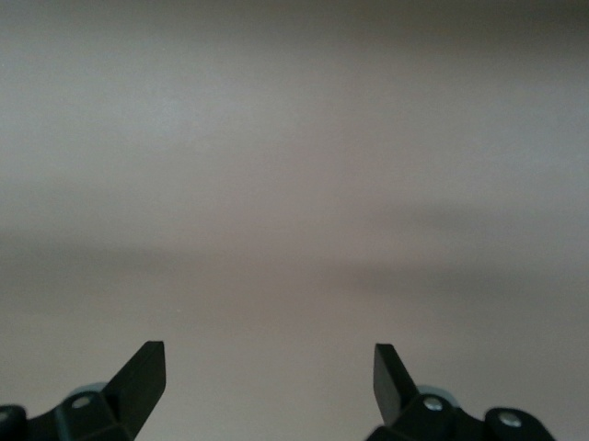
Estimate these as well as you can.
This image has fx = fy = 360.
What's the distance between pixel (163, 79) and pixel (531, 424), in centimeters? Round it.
51 centimeters
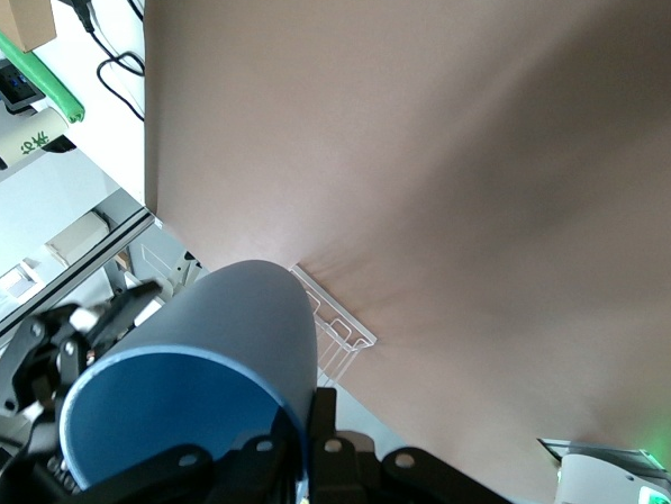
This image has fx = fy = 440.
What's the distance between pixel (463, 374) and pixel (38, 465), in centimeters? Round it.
66 centimeters
